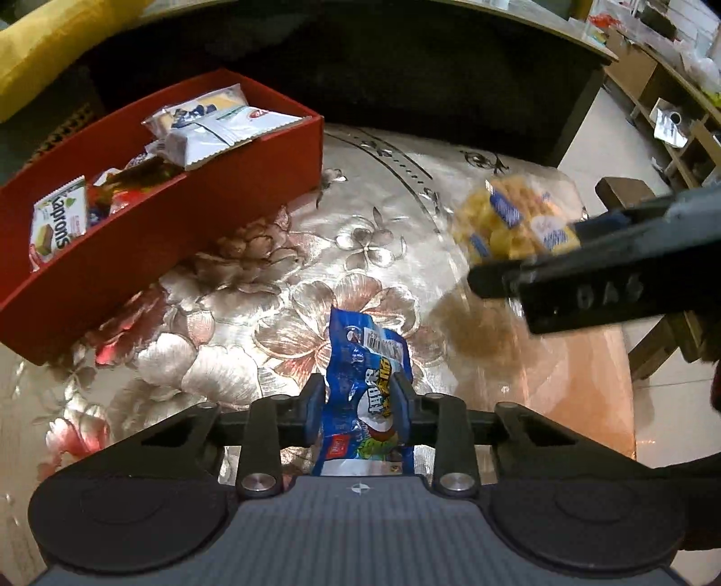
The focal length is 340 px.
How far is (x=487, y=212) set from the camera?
143mm

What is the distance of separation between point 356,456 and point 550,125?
1.274 feet

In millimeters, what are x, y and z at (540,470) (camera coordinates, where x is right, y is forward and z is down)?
(39, 58, 35)

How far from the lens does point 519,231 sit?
140 millimetres

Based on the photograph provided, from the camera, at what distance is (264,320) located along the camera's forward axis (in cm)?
20.8

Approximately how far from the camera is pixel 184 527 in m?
0.043

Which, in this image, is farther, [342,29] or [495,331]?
[342,29]

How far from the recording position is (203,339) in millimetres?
197

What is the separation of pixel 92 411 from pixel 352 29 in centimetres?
37.8

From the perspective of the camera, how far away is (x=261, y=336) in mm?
202

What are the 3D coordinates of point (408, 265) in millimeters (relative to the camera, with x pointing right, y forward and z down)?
(35, 238, -28)

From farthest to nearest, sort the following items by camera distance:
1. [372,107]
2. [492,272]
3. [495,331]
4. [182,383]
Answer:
[372,107] → [495,331] → [182,383] → [492,272]

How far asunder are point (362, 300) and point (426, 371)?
2.45 inches

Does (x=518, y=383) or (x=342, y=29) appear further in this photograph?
(x=342, y=29)

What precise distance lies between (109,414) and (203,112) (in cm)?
25.1

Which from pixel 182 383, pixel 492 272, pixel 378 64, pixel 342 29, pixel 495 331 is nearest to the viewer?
pixel 492 272

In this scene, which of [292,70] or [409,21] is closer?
[409,21]

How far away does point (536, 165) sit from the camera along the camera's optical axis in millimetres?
332

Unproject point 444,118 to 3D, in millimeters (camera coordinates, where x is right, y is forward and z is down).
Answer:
(94, 324, -206)

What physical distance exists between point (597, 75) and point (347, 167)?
0.298 m

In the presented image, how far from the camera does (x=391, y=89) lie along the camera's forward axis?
0.987 ft

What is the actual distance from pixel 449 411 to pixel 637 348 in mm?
446

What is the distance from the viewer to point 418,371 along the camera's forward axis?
0.198 m
